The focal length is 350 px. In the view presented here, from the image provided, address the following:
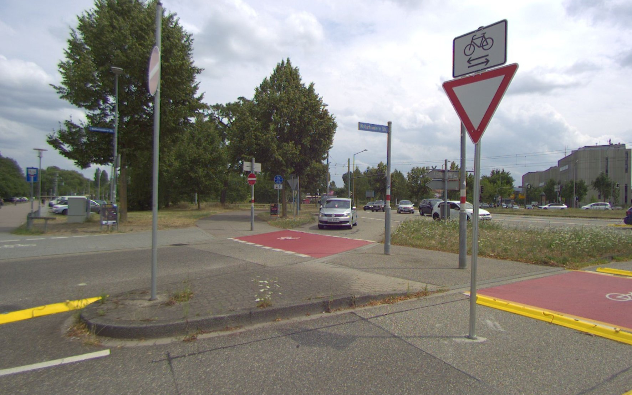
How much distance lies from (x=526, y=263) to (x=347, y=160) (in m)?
54.1

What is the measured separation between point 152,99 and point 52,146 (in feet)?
54.2

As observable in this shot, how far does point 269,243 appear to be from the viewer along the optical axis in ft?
37.1

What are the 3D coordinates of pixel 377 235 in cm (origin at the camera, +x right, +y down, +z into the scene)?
(243, 144, 1382)

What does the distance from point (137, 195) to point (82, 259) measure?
120ft

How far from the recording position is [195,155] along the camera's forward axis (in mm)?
35072

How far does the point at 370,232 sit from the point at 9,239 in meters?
12.9

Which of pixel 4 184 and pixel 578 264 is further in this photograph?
pixel 4 184

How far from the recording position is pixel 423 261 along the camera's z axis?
8139 millimetres

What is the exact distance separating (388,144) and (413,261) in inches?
130

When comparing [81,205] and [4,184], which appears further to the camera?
[4,184]

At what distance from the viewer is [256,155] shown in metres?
25.2

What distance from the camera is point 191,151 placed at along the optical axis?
35.0m

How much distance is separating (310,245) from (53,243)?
7779mm

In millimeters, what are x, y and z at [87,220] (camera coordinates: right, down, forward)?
(-12623, 1210, 19625)

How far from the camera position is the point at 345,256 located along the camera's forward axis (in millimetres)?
8806

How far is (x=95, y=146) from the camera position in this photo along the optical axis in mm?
17823

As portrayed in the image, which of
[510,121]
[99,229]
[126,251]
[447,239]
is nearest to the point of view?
[510,121]

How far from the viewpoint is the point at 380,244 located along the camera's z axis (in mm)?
11173

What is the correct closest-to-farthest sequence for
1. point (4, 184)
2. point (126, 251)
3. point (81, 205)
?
point (126, 251)
point (81, 205)
point (4, 184)

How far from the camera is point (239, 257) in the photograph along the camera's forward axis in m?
8.61

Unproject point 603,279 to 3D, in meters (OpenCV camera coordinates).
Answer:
(5.31, 1.45, 6.38)

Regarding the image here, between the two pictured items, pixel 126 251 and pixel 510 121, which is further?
pixel 126 251
